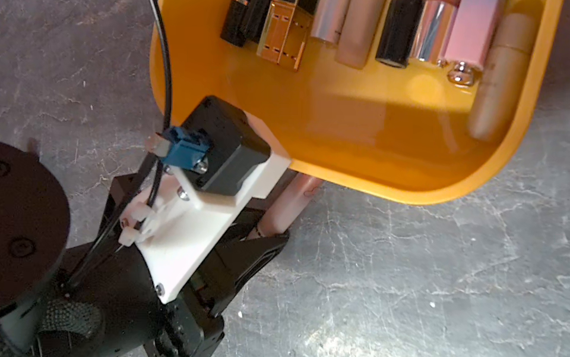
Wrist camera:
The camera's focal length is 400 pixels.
Guess how far the surface at 112,230 is from the lens. Reply in plain English. Answer: Seen from the camera, the surface at 112,230 lies at a depth of 0.221 meters.
The surface at 313,259 to the surface at 367,157, how far? Reply in plain English. Answer: The Euclidean distance from the surface at 313,259 to the surface at 367,157 measures 0.080 meters.
Looking at this photo, what's the depth of the surface at 518,341? Reply in plain English. Answer: The distance from the camera to the surface at 518,341 is 0.211 meters.
Does the gap between the lens and the surface at 460,57 exceed 0.3 meters? Answer: no
Less than 0.1 meters between the lens and the surface at 293,263? Answer: no
